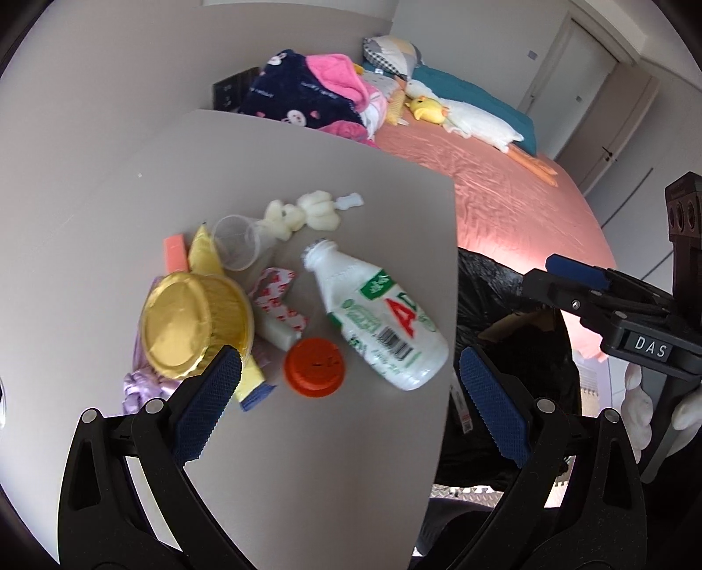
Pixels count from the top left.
Q: does the camera sit more than 0.09 meters from the spot at pixel (199, 487)
Reply YES or NO.
A: YES.
Q: From where the camera sits, does the spot at pixel (232, 438) lie nearer than the spot at pixel (535, 190)? Reply YES or NO.
A: YES.
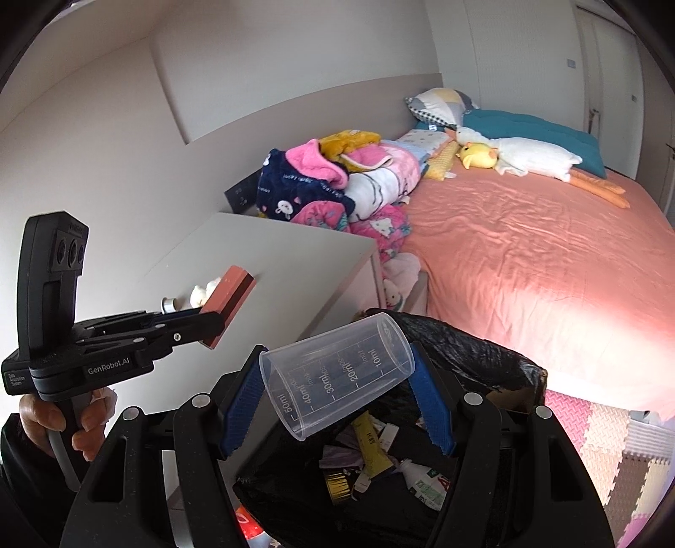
Q: does the camera sit more than 3 meters from the spot at pixel (510, 109)
Reply YES or NO.
A: NO.
Q: From where the camera sits, does the spot at pixel (368, 122) lie nearer than the spot at pixel (221, 404)? Reply YES or NO.
A: NO.
